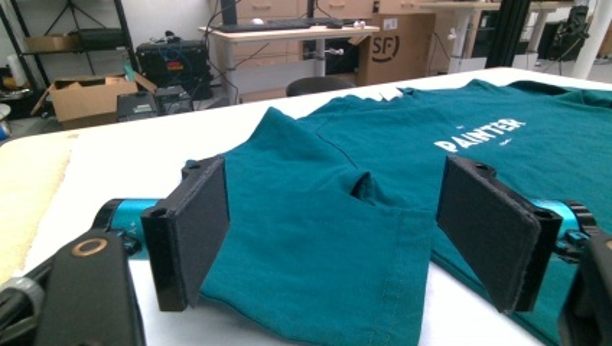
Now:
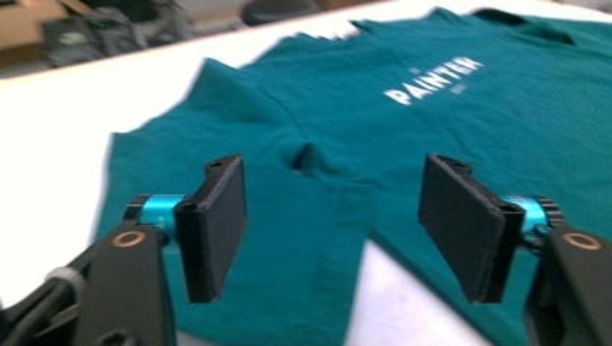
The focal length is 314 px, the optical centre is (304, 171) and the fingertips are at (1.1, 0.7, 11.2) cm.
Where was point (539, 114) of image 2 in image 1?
[594, 165]
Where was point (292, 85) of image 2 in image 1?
[344, 134]
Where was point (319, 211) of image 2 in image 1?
[379, 232]
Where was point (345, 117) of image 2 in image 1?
[397, 160]
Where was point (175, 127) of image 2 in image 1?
[240, 161]
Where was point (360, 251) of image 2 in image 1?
[425, 269]
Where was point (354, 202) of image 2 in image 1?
[413, 225]
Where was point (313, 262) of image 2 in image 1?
[376, 275]
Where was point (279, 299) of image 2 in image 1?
[344, 304]
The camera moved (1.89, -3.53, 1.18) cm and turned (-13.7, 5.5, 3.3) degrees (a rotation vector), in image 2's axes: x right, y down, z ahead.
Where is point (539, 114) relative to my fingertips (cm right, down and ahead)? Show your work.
Match in image 1: (594, 165)
Lens distortion: small
Without the rotation = (594, 165) rotated by (13.7, -5.5, -3.3) degrees = (549, 76)
Shift in y = 76 - 114 = -38 px
Pixels from centre = 76 - 171 = -95 px
Depth = (focal length * move down - pixels from centre * move ahead) / shift = (314 * (-3.53) - (-95) * 1.18) / (-38) = (-1108.42 - (-112.1)) / (-38) = -996.32 / (-38) = 26.2 cm
Right of the camera: about 19.8 cm
Down from the camera: about -4.9 cm
Offset = (right, down, depth) - fingertips = (19.8, -4.9, 26.2) - (1.1, 0.7, 11.2) = (18.7, -5.6, 15.0) cm
Would closing now pinch that exact spot? no
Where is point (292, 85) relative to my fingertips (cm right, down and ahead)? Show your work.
Match in image 1: (344, 134)
Lens distortion: small
Without the rotation = (344, 134) rotated by (13.7, -5.5, -3.3) degrees = (310, 53)
Shift in y = 53 - 85 = -32 px
Pixels from centre = 53 - 171 = -118 px
Depth = (focal length * move down - pixels from centre * move ahead) / shift = (314 * (-3.53) - (-118) * 1.18) / (-32) = (-1108.42 - (-139.24)) / (-32) = -969.18 / (-32) = 30.3 cm
Right of the camera = (x - centre x) * depth / focal length = (292 - 304) * 30.3 / 314 = -1.2 cm
Down from the camera = (y - centre y) * depth / focal length = (85 - 171) * 30.3 / 314 = -8.3 cm
Offset = (right, down, depth) - fingertips = (-1.2, -8.3, 30.3) - (1.1, 0.7, 11.2) = (-2.3, -9.0, 19.1) cm
Would closing now pinch that exact spot? no
